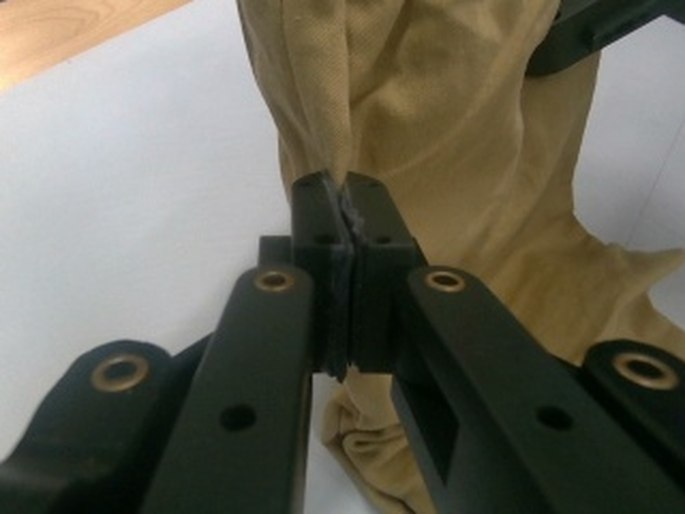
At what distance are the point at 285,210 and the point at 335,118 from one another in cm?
13.0

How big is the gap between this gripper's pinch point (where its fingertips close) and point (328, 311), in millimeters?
26

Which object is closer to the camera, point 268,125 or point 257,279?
point 257,279

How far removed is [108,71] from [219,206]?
11.1cm

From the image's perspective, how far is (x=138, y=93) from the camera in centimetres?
24.6

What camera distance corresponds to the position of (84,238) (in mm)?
195

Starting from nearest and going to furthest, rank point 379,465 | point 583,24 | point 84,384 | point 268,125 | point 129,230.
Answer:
point 84,384, point 583,24, point 379,465, point 129,230, point 268,125

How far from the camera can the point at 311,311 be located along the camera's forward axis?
0.07m

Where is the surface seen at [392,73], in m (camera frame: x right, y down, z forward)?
(0.013, -0.048, 0.123)

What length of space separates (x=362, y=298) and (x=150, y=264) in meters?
0.14

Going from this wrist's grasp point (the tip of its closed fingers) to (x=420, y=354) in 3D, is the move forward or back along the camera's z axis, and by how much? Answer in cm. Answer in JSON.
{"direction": "back", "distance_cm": 3.4}

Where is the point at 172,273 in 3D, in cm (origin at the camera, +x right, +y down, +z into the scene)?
(-7.4, 0.7, 19.6)

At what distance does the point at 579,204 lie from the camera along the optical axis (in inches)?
10.65

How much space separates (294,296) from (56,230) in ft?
0.56

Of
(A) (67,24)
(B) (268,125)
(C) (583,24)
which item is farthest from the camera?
(A) (67,24)

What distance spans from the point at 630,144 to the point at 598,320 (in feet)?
0.52

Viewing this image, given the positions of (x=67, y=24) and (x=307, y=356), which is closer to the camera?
(x=307, y=356)

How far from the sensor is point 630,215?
0.900 feet

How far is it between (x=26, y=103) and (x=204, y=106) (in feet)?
0.30

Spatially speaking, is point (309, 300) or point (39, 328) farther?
point (39, 328)

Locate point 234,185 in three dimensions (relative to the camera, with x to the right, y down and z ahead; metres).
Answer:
(-0.054, -0.036, 0.228)

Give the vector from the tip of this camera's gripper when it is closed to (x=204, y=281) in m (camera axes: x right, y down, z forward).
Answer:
(-0.055, 0.015, 0.090)

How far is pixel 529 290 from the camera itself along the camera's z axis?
8.50 inches

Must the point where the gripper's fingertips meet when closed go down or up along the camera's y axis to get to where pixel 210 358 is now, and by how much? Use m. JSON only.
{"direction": "down", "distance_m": 0.018}

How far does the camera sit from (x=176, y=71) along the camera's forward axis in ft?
0.85

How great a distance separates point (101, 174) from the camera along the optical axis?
214 millimetres

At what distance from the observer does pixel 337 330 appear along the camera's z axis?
87mm
